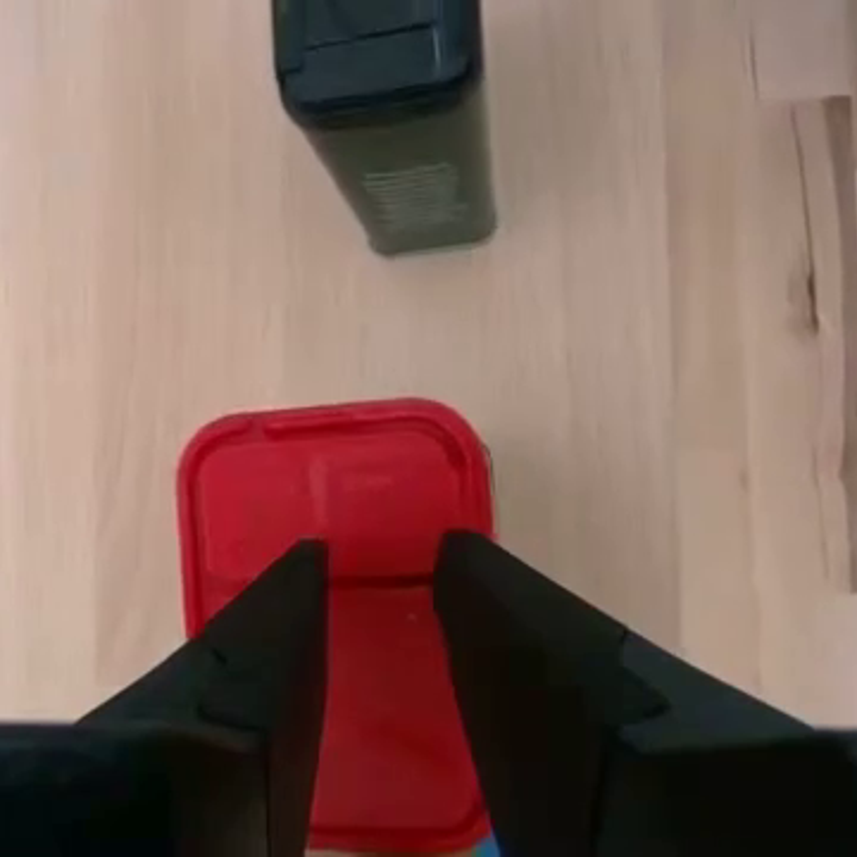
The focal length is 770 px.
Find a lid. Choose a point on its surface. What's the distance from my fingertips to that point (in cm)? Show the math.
Where the fingertips would meet: pixel (396, 571), depth ≈ 11.0 cm
Lid: pixel (379, 58), depth ≈ 11.3 cm
Forward = object depth − fingertip depth = 11.3 − 11.0 = 0.3 cm
Right of the fingertips ≈ -0.2 cm
Down from the fingertips ≈ -7.5 cm
Total distance = √(forward² + right² + down²) = √(0.3² + (-0.2)² + (-7.5)²) = 7.5 cm
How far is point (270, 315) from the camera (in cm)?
20.2
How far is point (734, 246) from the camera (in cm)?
31.1
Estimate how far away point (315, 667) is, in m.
0.08
